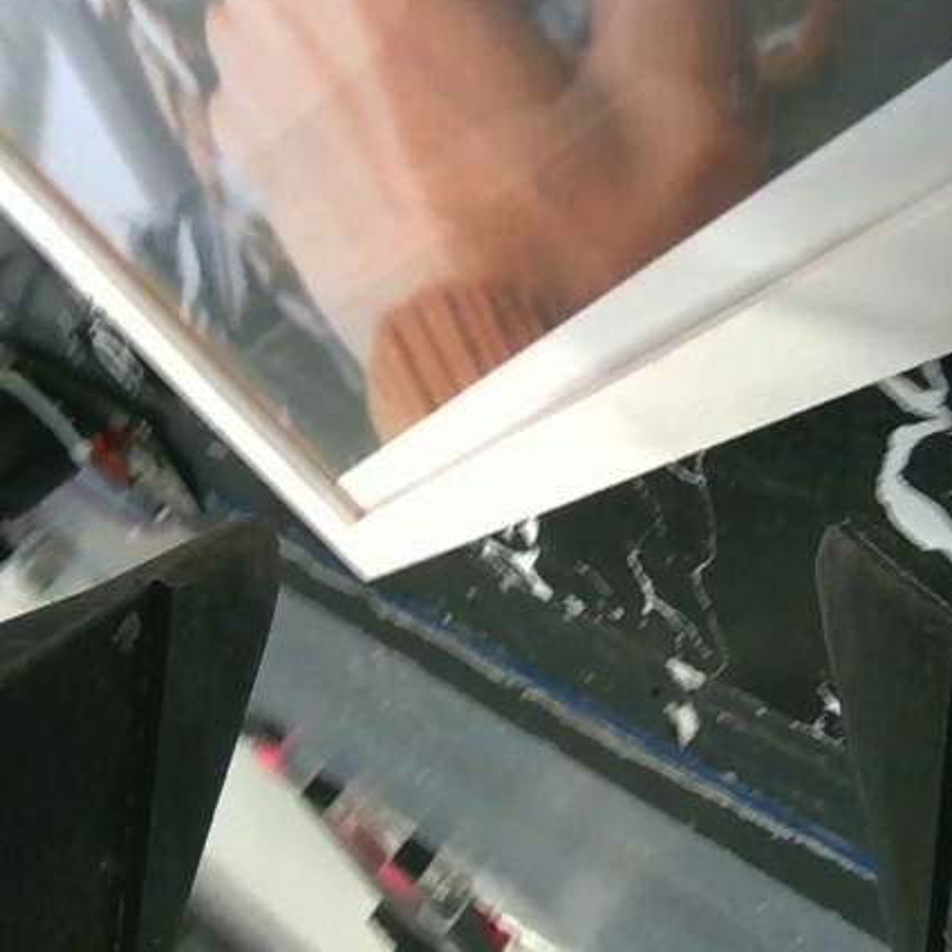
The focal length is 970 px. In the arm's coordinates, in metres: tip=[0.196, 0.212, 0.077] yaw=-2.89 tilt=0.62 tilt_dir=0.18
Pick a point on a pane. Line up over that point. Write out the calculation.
Pane: pixel (397, 95)
Where the gripper would land: (714, 345)
Gap right in the image ≈ -0.074 m
Gap up in the image ≈ 0.026 m
Image right, in the arm's axes = (cos(yaw), sin(yaw)) = (cos(-2.89), sin(-2.89)) = (-0.969, -0.249)
Image up, in the arm's axes = (-sin(yaw), cos(yaw)) = (0.249, -0.969)
Move = gap right · image right + gap up · image up = -0.074 · (-0.969, -0.249) + 0.026 · (0.249, -0.969) = (0.078, -0.007) m
New position = tip + move = (0.196, 0.212) + (0.078, -0.007) = (0.274, 0.205) m
Length of the move = √(0.078² + (-0.007)²) = 0.078 m
Lined up before moving (within 0.02 m)? 0.078 ≥ 0.02, so no
